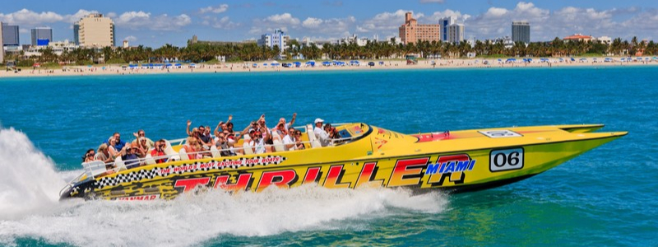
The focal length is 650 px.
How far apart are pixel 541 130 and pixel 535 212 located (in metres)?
1.89

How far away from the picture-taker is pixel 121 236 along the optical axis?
11.4 metres

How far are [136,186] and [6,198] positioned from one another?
2616mm

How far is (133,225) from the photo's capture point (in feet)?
38.8

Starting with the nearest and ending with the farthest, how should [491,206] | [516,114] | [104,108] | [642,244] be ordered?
[642,244], [491,206], [516,114], [104,108]

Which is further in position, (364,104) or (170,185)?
(364,104)

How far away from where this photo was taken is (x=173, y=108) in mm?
44750

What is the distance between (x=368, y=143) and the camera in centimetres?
1269

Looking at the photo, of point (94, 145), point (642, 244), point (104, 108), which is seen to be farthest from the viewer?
point (104, 108)

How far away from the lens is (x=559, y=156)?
13.2m

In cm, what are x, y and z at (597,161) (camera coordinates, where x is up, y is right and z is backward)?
(-112, 787, -1897)

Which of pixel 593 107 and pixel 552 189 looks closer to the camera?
pixel 552 189

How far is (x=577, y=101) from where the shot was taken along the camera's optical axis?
44.8m

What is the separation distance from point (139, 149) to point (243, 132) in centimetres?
239

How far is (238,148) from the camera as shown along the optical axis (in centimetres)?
1215

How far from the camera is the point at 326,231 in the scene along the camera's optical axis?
472 inches

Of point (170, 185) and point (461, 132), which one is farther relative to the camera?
point (461, 132)

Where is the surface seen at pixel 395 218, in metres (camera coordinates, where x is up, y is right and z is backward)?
(-1.86, 1.30, -12.69)

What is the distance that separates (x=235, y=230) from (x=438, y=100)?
3674cm

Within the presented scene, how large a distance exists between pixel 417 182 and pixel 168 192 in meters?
4.85

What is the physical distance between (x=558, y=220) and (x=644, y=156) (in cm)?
822

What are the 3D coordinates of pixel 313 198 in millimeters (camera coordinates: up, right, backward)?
(-1450, -296, -12609)

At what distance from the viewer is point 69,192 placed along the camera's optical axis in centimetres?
1238
